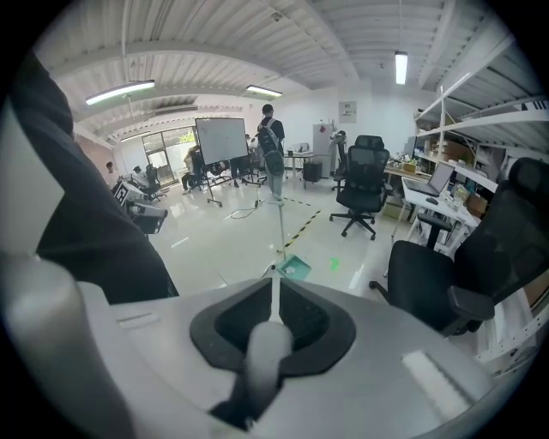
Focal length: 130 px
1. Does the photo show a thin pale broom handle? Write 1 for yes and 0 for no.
1
